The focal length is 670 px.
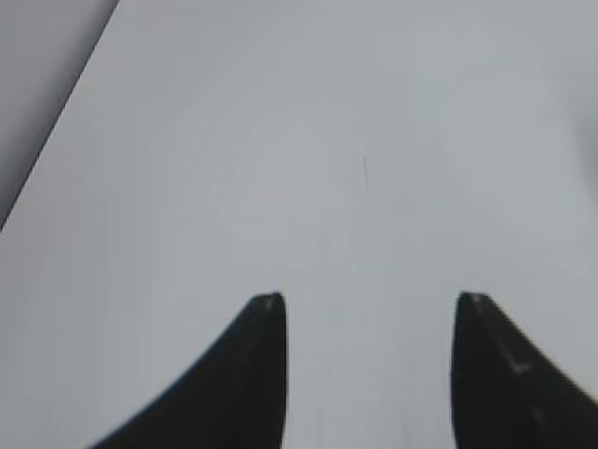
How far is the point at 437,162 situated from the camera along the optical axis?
472 mm

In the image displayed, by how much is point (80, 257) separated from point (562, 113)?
35.8 centimetres

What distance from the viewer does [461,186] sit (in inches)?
17.94

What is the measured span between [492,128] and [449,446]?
0.786 ft

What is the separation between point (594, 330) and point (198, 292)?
23.7 centimetres

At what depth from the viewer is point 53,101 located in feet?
1.955

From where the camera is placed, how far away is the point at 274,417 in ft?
0.362

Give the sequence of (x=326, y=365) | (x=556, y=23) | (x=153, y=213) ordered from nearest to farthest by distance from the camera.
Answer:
(x=326, y=365), (x=153, y=213), (x=556, y=23)

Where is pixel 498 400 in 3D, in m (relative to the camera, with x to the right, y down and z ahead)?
(0.026, 0.023, 0.089)

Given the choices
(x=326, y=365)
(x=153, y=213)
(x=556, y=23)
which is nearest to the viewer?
(x=326, y=365)

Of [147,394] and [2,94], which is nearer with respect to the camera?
[147,394]

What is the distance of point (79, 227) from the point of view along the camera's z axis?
0.474 meters

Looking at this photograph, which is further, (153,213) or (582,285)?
(153,213)

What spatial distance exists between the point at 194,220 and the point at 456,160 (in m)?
0.189

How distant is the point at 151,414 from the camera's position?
0.083 m

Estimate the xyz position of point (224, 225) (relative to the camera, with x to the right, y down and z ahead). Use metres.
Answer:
(-0.050, 0.001, 0.459)

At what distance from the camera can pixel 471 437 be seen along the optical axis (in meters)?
0.105

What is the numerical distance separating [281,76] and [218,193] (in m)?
0.132

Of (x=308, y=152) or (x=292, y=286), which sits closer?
(x=292, y=286)

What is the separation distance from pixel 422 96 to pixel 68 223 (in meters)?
0.276

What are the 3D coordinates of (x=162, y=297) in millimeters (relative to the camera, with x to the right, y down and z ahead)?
(-84, 45, 429)

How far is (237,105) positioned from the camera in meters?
0.536

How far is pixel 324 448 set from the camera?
359mm
